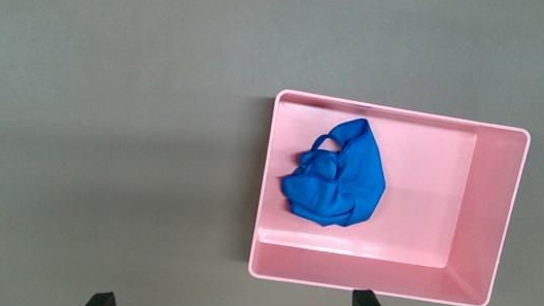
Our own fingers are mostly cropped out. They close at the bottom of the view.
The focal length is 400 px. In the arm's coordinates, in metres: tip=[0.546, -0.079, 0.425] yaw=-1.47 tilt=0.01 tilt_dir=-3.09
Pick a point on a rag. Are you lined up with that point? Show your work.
Rag: pixel (336, 177)
Going straight down, the gripper lands at: (251, 157)
Gap right in the image ~ 0.120 m
Gap up in the image ~ -0.025 m
Image right, in the arm's axes = (cos(yaw), sin(yaw)) = (cos(-1.47), sin(-1.47)) = (0.101, -0.995)
Image up, in the arm's axes = (-sin(yaw), cos(yaw)) = (0.995, 0.101)
Move = gap right * image right + gap up * image up = 0.120 * (0.101, -0.995) + (-0.025) * (0.995, 0.101) = (-0.013, -0.122) m
Target = tip + move = (0.546, -0.079) + (-0.013, -0.122) = (0.533, -0.201) m
Length of the move = sqrt((-0.013)**2 + (-0.122)**2) = 0.123 m
Lined up (within 0.02 m)? 0.123 >= 0.02, so no
